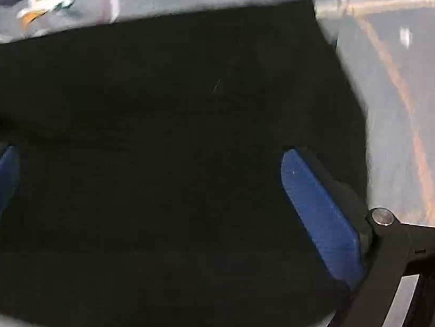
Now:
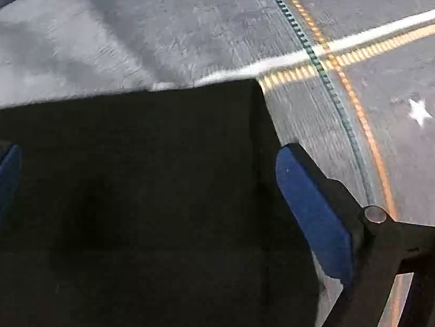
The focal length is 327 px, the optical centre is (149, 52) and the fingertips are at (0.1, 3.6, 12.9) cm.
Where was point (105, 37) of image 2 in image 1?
out of view
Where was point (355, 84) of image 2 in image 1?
[368, 24]
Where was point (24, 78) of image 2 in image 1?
[167, 5]
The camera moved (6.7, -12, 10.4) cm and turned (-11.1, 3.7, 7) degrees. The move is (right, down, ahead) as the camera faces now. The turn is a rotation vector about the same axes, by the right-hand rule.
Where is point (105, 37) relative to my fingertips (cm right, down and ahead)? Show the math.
Same point in image 1: out of view, so can't triangulate
Depth ~ 19.2 cm
Right of the camera = (x - centre x) * depth / focal length = (105 - 149) * 19.2 / 327 = -2.6 cm
Down from the camera = (y - centre y) * depth / focal length = (37 - 52) * 19.2 / 327 = -0.9 cm
From the fingertips = (right, down, depth) - fingertips = (-2.6, -0.9, 19.2) - (0.1, 3.6, 12.9) = (-2.7, -4.5, 6.3) cm
Is that point where the fingertips would close? no
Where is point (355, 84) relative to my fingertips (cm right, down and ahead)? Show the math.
Same point in image 1: (368, 24)
Lens distortion: too large to triangulate
Depth ~ 15.0 cm
Right of the camera ~ 11.1 cm
Down from the camera ~ 1.7 cm
From the fingertips = (right, down, depth) - fingertips = (11.1, 1.7, 15.0) - (0.1, 3.6, 12.9) = (11.0, -1.9, 2.1) cm
Is that point where the fingertips would close? no
